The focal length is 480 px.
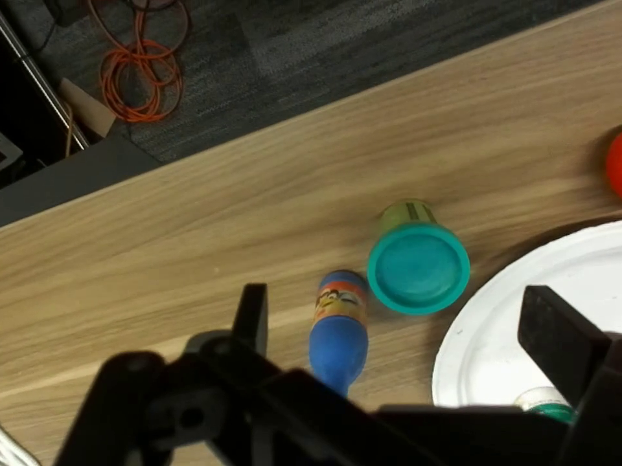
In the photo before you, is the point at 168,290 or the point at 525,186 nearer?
the point at 525,186

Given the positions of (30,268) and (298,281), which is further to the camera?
(30,268)

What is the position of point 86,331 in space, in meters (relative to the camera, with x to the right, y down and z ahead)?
(-0.169, 0.075, 0.356)

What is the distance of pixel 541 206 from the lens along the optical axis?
27.5cm

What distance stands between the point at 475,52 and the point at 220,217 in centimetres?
17.5

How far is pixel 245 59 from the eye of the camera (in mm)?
1329

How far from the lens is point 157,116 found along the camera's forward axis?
4.666 feet

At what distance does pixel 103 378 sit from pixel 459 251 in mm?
178

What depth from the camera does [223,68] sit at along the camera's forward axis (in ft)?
4.416

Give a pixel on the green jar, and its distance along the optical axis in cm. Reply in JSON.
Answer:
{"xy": [418, 268], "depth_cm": 24.3}

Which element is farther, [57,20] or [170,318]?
[57,20]

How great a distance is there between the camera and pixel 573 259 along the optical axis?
26.6 cm

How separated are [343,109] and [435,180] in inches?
2.65

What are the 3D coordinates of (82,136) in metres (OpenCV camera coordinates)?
(-0.670, -0.284, 1.390)

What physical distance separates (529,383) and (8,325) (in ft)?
1.263

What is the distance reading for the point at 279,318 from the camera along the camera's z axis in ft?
1.083

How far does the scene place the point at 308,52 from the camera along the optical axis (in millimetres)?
1302

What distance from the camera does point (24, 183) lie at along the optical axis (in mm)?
1061
